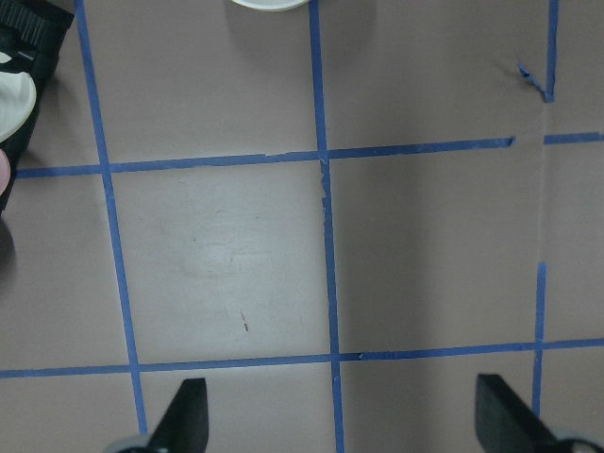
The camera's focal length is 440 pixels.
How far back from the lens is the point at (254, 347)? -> 0.520m.
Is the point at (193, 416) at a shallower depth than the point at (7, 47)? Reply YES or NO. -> YES.
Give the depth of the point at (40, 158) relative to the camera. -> 0.477m.
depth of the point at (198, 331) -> 0.516m.
